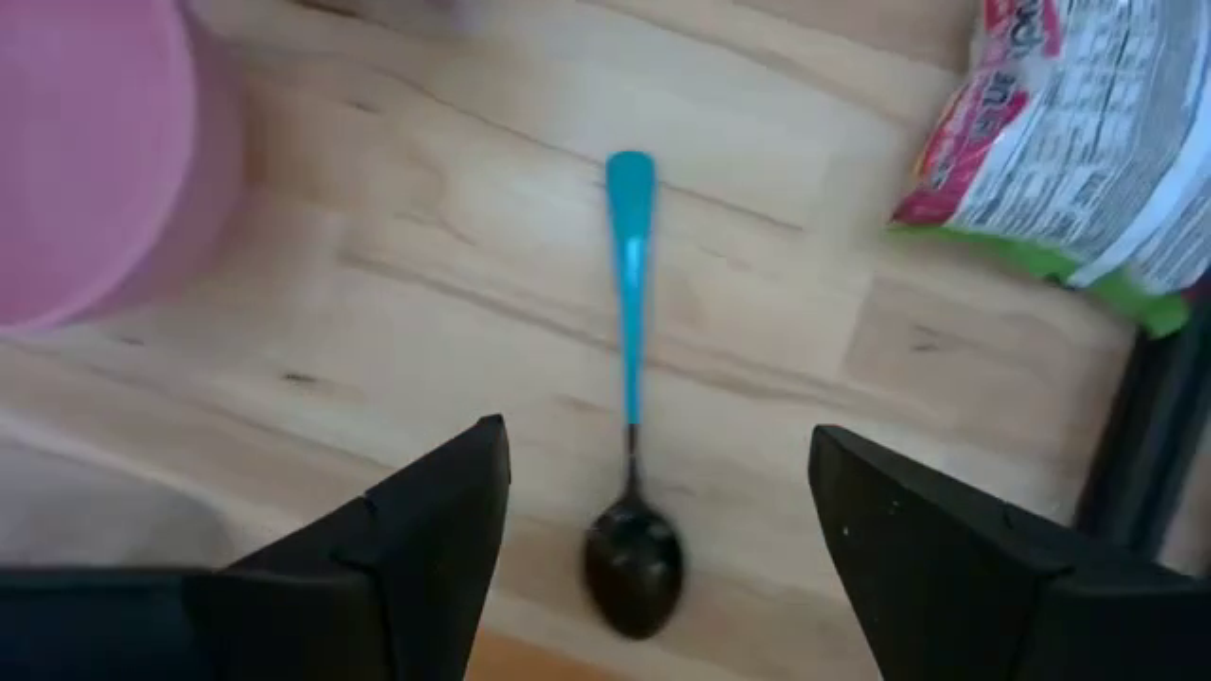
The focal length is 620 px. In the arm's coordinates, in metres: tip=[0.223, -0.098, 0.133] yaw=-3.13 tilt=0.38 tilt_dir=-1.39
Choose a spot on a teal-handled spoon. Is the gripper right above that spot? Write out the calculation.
Teal-handled spoon: pixel (629, 341)
Going straight down, the gripper lands at: (655, 392)
Gap right in the image: about -0.011 m
Gap up in the image: about 0.022 m
Image right, in the arm's axes = (cos(yaw), sin(yaw)) = (cos(-3.13), sin(-3.13)) = (-1.000, -0.012)
Image up, in the arm's axes = (-sin(yaw), cos(yaw)) = (0.012, -1.000)
Move = gap right * image right + gap up * image up = -0.011 * (-1.000, -0.012) + 0.022 * (0.012, -1.000) = (0.011, -0.022) m
Goal = tip + move = (0.223, -0.098) + (0.011, -0.022) = (0.234, -0.120) m
Distance to move = sqrt(0.011^2 + (-0.022)^2) = 0.025 m
Lined up (within 0.02 m)? 0.025 >= 0.02, so no
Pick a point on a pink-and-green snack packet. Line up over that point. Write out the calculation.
Pink-and-green snack packet: pixel (1079, 152)
Going straight down, the gripper lands at: (655, 392)
Gap right in the image: about 0.147 m
Gap up in the image: about 0.087 m
Image right, in the arm's axes = (cos(yaw), sin(yaw)) = (cos(-3.13), sin(-3.13)) = (-1.000, -0.012)
Image up, in the arm's axes = (-sin(yaw), cos(yaw)) = (0.012, -1.000)
Move = gap right * image right + gap up * image up = 0.147 * (-1.000, -0.012) + 0.087 * (0.012, -1.000) = (-0.146, -0.089) m
Goal = tip + move = (0.223, -0.098) + (-0.146, -0.089) = (0.077, -0.187) m
Distance to move = sqrt((-0.146)^2 + (-0.089)^2) = 0.171 m
Lined up already (within 0.02 m)? 0.171 >= 0.02, so no
